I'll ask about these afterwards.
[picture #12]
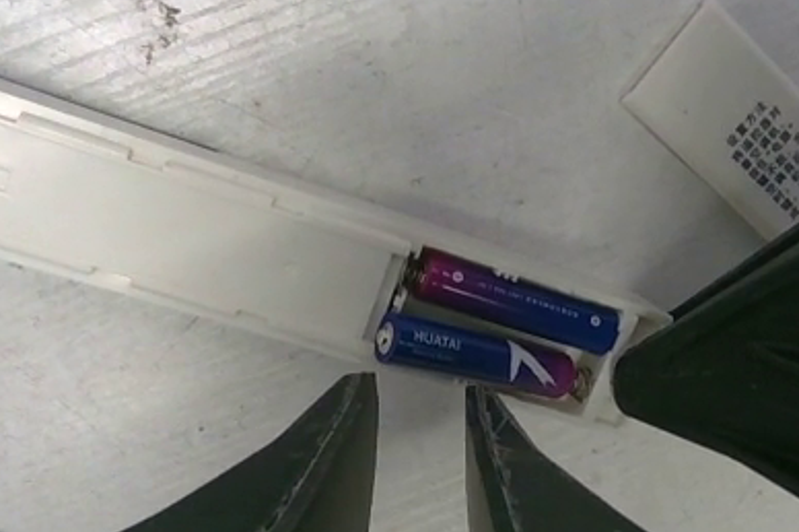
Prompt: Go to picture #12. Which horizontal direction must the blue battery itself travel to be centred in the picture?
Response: left

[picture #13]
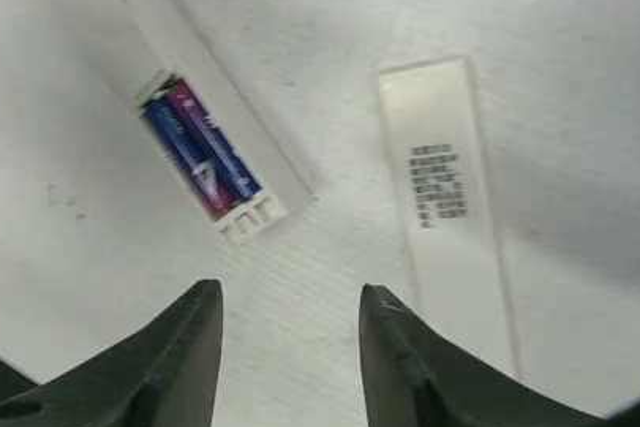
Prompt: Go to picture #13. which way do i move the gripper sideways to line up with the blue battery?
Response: left

